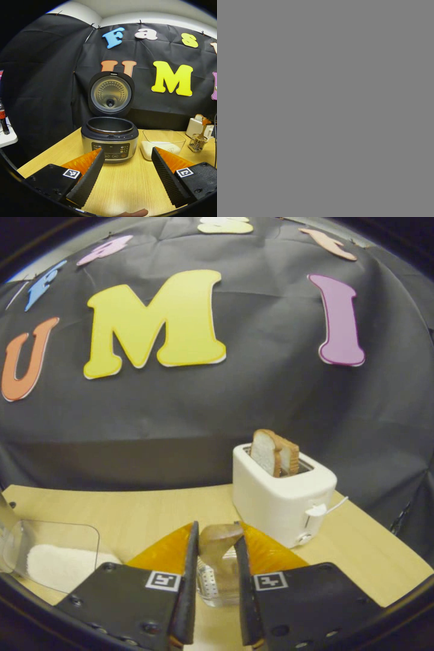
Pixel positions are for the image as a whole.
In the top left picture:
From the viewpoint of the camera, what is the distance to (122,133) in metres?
0.29

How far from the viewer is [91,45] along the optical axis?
2.659ft

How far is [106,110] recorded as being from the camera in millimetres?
458

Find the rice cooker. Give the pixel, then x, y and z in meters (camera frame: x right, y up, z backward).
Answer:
(109,142), at (0.000, -0.106, -0.253)

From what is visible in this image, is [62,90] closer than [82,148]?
No

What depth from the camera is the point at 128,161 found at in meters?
0.31

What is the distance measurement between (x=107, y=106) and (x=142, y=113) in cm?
34.4

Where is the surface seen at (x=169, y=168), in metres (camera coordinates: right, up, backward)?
(0.059, -0.073, -0.066)

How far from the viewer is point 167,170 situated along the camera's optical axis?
6.4 cm

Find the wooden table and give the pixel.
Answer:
(130, 186)

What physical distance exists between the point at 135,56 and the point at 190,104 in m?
0.63

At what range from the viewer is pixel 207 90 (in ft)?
1.38

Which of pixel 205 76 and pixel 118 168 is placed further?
pixel 205 76

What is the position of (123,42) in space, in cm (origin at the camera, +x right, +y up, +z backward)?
(9.6, 70.8, -70.1)

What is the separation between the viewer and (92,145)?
260 mm

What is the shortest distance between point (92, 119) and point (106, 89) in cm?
16.4

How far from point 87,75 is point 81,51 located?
377 mm

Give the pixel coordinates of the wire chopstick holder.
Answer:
(197, 143)

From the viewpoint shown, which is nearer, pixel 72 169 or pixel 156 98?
pixel 72 169

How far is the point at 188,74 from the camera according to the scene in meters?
0.49

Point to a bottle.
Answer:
[2, 117]
